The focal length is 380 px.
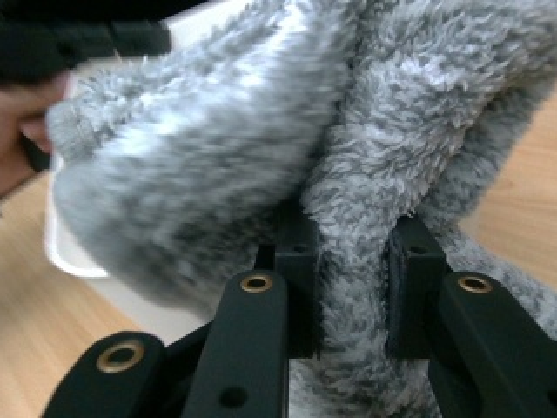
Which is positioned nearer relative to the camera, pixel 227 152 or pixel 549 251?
pixel 227 152

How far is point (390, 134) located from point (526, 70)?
0.03 metres

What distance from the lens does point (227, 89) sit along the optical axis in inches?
3.21

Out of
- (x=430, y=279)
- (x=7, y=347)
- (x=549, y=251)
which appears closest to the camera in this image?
(x=430, y=279)

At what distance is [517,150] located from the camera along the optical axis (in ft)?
0.98

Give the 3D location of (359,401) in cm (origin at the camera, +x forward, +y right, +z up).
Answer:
(8.7, 1.9, -4.5)

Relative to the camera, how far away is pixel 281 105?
0.264 ft

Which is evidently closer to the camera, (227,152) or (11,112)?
(227,152)

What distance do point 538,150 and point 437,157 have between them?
0.889 ft

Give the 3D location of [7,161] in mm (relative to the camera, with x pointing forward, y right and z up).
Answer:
(283, -192, 34)

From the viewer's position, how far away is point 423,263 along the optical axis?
74mm

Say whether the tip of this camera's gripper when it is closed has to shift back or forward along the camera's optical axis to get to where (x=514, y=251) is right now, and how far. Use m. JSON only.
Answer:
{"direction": "forward", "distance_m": 0.125}

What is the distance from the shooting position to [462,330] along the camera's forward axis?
0.198ft

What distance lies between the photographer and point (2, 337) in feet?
1.07

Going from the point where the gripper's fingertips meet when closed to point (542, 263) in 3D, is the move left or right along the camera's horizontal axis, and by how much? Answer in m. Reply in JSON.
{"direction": "right", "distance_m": 0.148}

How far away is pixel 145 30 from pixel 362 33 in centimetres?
25.6

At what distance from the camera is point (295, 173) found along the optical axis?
0.293ft

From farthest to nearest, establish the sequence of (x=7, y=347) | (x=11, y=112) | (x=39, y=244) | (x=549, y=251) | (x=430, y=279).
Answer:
(x=39, y=244) > (x=7, y=347) > (x=11, y=112) > (x=549, y=251) > (x=430, y=279)

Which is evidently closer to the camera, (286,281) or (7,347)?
(286,281)

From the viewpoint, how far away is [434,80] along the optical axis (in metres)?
0.08

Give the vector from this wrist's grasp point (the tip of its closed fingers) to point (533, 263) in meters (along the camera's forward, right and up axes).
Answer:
(0.115, 0.144, -0.028)

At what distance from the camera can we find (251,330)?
6.1 centimetres

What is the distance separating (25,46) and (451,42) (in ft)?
0.87

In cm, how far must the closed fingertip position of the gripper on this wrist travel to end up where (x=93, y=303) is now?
27.9

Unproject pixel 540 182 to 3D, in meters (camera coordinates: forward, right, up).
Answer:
(0.269, 0.197, 0.020)
